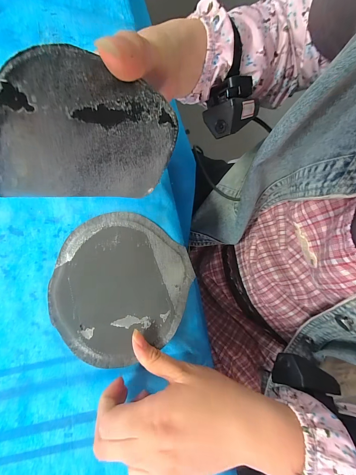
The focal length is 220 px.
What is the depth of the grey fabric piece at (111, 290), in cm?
22.5
